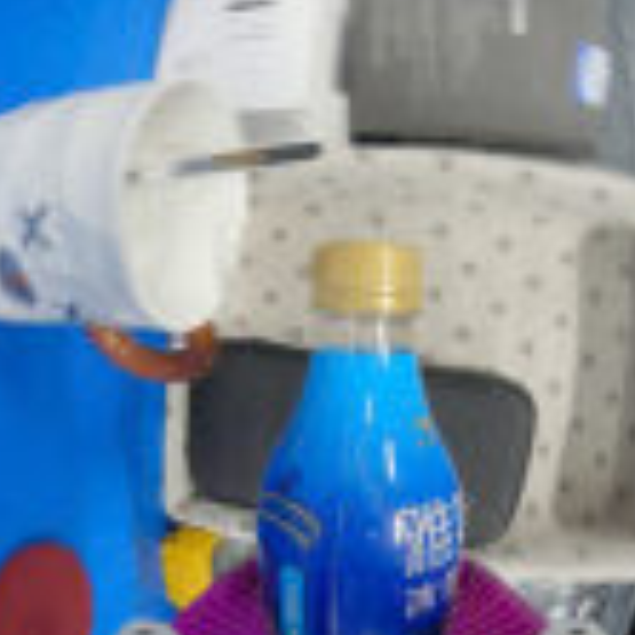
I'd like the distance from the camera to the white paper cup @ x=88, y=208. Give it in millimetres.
I'd say 114 millimetres.

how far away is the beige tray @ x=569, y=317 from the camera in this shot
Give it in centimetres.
Approximately 32.8 centimetres.

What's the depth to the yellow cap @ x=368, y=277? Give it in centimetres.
It's roughly 10.4 centimetres from the lens.

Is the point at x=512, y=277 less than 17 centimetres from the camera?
No.

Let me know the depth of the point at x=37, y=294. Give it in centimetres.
It's 13.4 centimetres away.

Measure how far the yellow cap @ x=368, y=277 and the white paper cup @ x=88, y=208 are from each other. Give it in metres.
About 0.071 metres.

